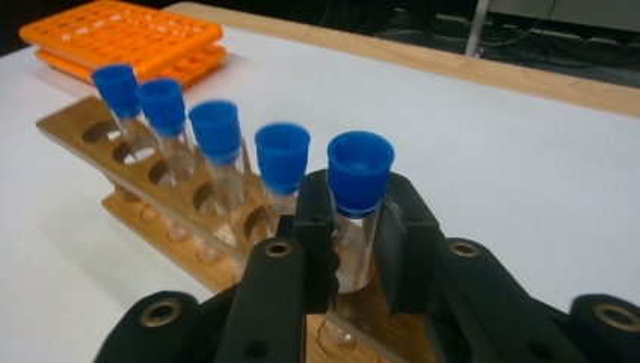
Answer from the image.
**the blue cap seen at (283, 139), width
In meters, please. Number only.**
0.012

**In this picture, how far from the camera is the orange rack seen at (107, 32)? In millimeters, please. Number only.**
380

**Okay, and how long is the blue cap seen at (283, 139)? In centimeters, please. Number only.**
1.8

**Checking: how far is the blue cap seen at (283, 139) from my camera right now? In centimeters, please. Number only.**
8.5

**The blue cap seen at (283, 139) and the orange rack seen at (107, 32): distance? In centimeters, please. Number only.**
41.3

